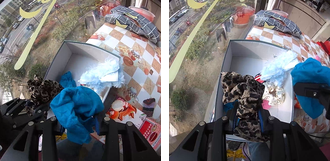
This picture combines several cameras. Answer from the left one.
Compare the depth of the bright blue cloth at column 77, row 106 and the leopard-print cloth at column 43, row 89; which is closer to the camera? bright blue cloth
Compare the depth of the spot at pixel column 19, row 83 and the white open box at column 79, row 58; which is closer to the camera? white open box at column 79, row 58
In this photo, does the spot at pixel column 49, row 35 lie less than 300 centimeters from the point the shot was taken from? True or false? True
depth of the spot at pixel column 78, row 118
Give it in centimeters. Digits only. 8.2
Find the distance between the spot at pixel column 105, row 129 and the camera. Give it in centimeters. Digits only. 6.4
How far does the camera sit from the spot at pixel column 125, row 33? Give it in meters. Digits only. 0.294
